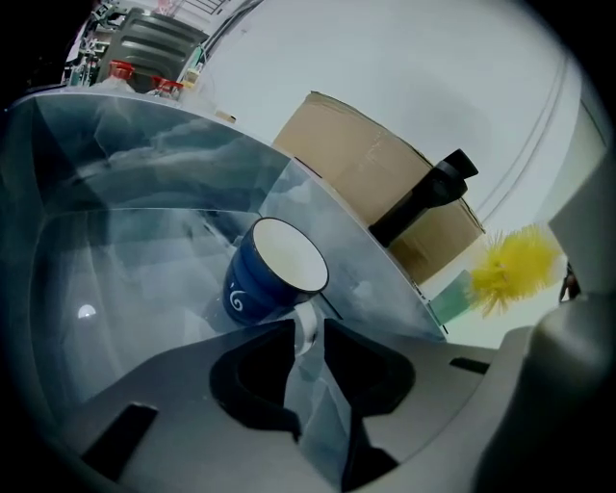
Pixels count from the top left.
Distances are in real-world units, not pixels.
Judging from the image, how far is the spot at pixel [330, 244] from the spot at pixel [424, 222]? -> 22.6 centimetres
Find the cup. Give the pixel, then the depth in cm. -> [274, 275], 9.9 centimetres
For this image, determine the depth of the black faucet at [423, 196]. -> 18.3 centimetres
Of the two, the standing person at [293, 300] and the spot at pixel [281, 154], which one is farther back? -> not in view
